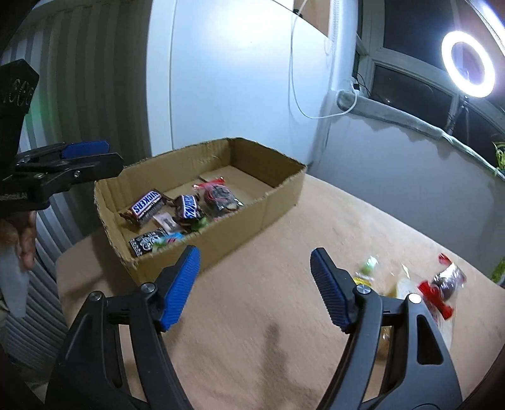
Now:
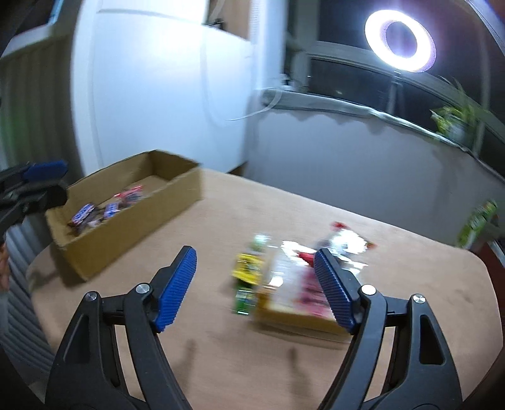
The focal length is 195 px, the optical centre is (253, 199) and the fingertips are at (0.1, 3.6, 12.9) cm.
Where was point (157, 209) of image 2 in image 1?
[261, 215]
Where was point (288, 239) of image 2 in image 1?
[394, 265]
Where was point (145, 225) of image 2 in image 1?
[244, 234]
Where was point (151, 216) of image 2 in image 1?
[253, 223]
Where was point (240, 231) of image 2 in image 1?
[344, 248]
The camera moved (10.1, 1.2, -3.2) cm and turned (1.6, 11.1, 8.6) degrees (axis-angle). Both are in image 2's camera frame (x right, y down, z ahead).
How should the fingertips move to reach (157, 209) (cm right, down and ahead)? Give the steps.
Same point in image 1: (261, 215)
Lens distortion: too large to triangulate
Depth by eye ≈ 24.2 cm
Right of the camera ≈ -13.1 cm
Down from the camera ≈ 1.3 cm
From the fingertips = (right, down, depth) − fingertips = (-13.1, 1.3, 24.2) − (0.1, 3.6, 12.9) = (-13.2, -2.3, 11.3) cm
Between the fingers? no
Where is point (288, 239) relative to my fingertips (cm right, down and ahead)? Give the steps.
Same point in image 1: (394, 265)
Lens distortion: too large to triangulate
Depth by eye ≈ 26.5 cm
Right of the camera ≈ 4.9 cm
Down from the camera ≈ 5.5 cm
From the fingertips = (right, down, depth) − fingertips = (4.9, 5.5, 26.5) − (0.1, 3.6, 12.9) = (4.8, 1.9, 13.6) cm
Between the fingers? no
